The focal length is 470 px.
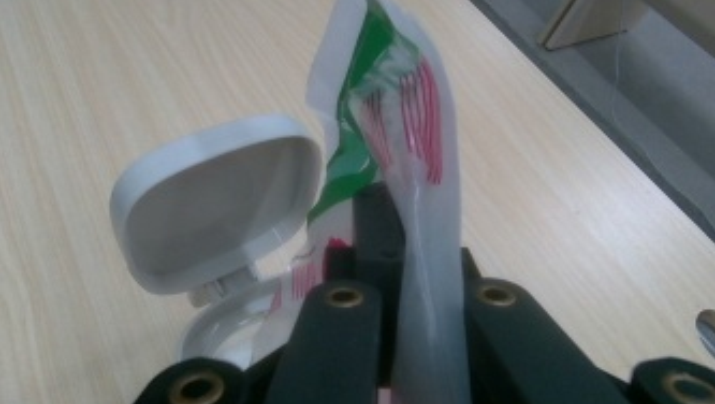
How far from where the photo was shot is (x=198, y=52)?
0.401 m

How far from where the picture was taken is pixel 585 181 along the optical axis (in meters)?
0.444

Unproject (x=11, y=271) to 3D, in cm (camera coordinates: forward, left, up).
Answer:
(27.0, 20.3, -4.1)

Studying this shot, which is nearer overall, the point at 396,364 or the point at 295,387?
the point at 295,387

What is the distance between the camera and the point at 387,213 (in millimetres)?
93

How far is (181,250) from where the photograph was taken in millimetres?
168

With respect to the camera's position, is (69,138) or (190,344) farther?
(69,138)

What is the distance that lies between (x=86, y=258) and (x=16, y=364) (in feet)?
0.217

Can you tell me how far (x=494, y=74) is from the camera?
0.499 m

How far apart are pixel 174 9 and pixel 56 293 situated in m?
0.278

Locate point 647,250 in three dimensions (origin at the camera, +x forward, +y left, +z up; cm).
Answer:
(41.6, -25.5, -4.2)

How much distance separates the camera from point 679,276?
0.410 meters

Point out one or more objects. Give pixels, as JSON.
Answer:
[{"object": "bag", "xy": [398, 132]}]

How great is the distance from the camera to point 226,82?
392 millimetres

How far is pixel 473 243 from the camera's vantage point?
1.211ft

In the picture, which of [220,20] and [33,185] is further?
[220,20]

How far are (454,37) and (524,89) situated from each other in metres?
0.097

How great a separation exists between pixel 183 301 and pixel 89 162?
12.4cm
